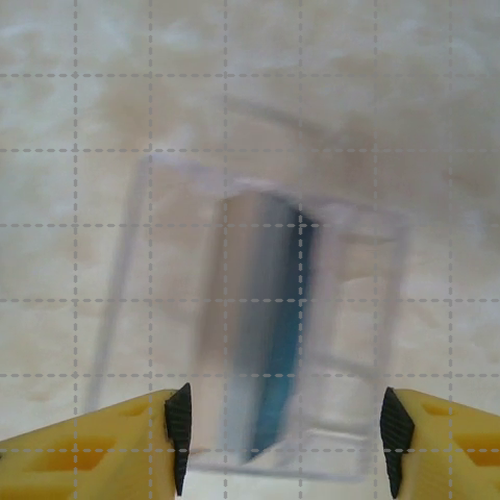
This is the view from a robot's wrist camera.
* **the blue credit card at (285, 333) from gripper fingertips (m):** 0.106
